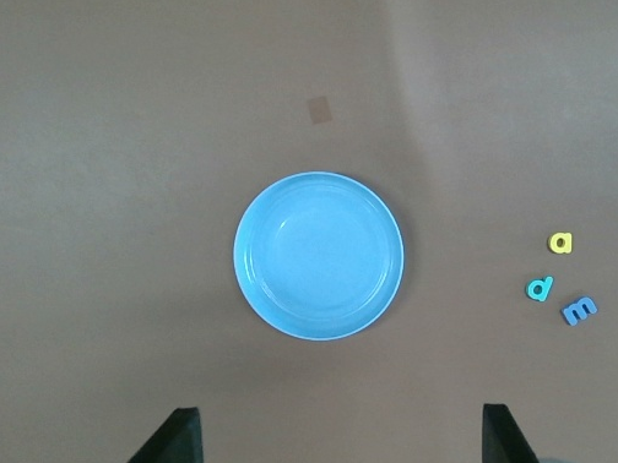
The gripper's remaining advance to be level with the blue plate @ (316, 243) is 0.409 meters.
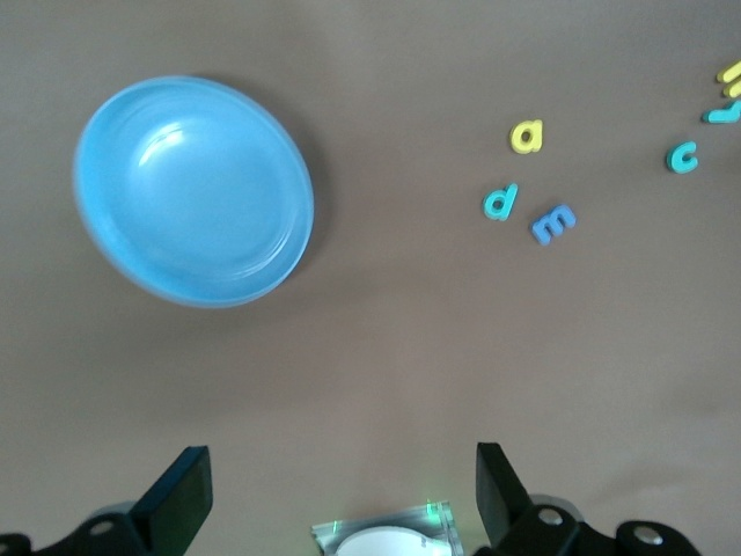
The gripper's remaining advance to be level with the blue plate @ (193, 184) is 0.243 meters.
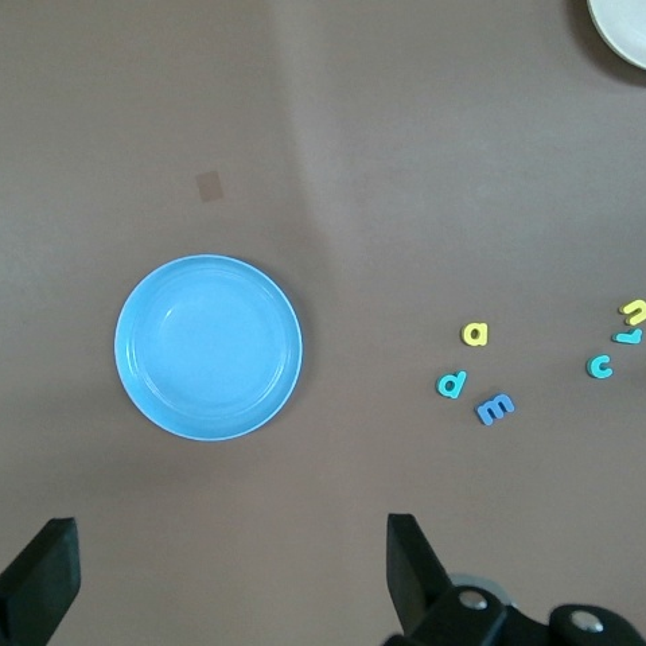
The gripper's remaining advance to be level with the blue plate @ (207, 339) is 0.407 meters.
